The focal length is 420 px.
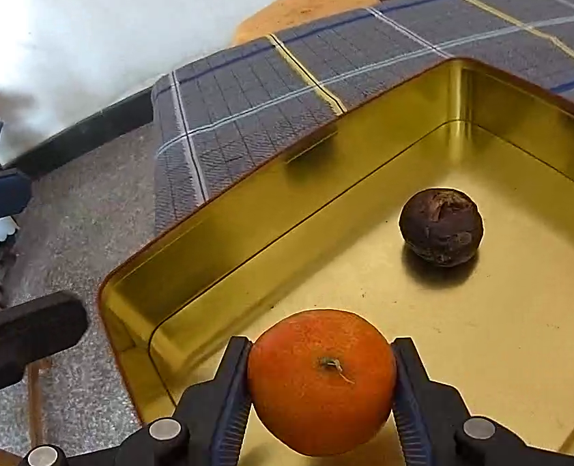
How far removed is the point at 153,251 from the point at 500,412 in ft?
0.523

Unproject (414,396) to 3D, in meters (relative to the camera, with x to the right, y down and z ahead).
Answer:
(0.029, 0.037, 0.087)

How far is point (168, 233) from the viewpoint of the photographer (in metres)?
0.178

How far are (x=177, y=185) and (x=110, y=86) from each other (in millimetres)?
1502

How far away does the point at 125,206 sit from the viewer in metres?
1.341

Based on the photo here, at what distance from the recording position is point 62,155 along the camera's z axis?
1639 mm

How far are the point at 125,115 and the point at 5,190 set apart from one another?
1644 millimetres

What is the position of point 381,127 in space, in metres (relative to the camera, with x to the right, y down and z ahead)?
(0.050, -0.057, 0.216)

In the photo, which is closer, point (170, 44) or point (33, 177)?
point (170, 44)

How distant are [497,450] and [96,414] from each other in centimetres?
104.4

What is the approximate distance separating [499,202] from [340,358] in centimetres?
15.4

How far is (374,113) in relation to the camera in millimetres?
207

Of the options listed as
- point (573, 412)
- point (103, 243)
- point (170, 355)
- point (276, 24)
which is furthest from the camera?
point (103, 243)

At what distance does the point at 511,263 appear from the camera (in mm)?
181

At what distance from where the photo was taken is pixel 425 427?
77 millimetres

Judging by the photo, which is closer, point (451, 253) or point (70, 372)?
point (451, 253)

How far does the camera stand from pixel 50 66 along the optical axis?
1376mm

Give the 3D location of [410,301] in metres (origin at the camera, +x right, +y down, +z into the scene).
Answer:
(0.056, 0.031, 0.184)

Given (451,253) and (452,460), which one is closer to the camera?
(452,460)

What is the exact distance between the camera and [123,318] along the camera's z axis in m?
0.176

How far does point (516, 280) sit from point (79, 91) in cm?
173.2

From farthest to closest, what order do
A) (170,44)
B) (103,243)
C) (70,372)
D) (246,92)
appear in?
(170,44) > (103,243) > (70,372) > (246,92)

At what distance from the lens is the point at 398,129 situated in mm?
223
